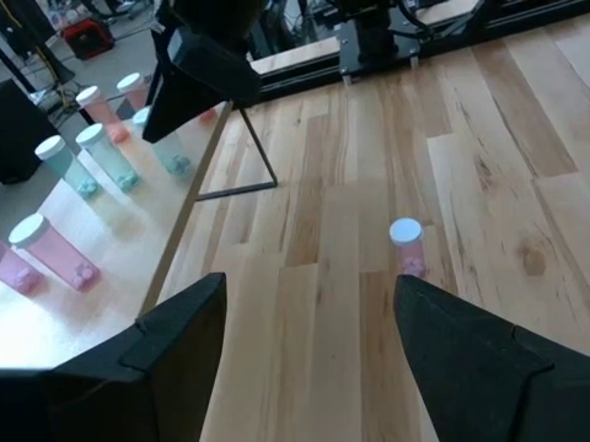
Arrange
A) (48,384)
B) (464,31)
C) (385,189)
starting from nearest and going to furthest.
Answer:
(48,384), (385,189), (464,31)

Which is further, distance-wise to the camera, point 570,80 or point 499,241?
point 570,80

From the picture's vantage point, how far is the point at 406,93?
59.5cm

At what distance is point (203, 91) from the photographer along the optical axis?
1.012 ft

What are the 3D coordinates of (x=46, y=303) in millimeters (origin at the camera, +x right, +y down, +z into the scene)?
(-197, 66, 305)

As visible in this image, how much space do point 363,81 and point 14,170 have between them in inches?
124.68

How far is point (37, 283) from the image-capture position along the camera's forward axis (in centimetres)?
32.5

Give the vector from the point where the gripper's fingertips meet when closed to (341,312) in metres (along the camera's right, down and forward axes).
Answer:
(0.038, 0.069, 0.277)

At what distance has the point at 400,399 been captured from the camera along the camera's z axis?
31.7cm

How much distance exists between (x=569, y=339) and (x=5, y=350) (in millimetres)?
425

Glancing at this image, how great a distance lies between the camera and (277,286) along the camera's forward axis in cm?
43.3

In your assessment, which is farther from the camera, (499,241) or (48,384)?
(499,241)

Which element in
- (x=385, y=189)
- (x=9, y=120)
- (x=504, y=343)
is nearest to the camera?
(x=504, y=343)

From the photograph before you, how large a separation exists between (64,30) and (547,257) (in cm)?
512.3

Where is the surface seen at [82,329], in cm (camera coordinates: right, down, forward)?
(-15.0, 7.7, 27.4)

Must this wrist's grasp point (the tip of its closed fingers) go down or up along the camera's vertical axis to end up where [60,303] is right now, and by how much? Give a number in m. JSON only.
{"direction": "down", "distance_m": 0.044}

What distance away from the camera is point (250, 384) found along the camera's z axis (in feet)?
1.201

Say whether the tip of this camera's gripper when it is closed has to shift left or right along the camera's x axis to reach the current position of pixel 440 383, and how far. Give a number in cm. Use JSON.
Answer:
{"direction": "right", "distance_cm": 2.4}

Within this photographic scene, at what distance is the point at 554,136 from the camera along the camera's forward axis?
1.459 ft

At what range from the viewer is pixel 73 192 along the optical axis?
16.24 inches

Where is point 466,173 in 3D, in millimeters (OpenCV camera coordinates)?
(192, -53, 452)

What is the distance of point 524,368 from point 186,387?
56mm

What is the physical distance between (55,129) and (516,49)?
140.53 inches

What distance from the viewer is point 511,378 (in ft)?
0.207

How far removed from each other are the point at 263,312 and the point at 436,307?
1.134 ft

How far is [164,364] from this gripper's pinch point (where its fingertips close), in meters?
0.056

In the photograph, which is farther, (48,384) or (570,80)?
(570,80)
